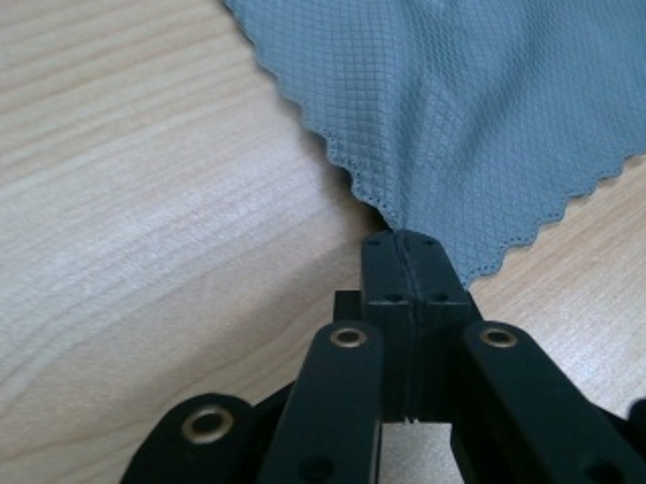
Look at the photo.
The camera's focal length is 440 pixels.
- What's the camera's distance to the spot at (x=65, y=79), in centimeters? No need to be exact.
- 13 centimeters or so.
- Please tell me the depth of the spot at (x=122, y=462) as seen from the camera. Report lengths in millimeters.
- Depth: 94 millimeters.
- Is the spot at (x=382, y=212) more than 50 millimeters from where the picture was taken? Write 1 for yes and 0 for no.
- 1
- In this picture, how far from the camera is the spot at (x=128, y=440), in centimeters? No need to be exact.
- The depth is 10 centimeters.
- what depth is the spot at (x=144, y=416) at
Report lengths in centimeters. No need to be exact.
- That's 10 centimeters.
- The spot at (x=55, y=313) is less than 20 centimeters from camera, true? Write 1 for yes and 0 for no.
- 1
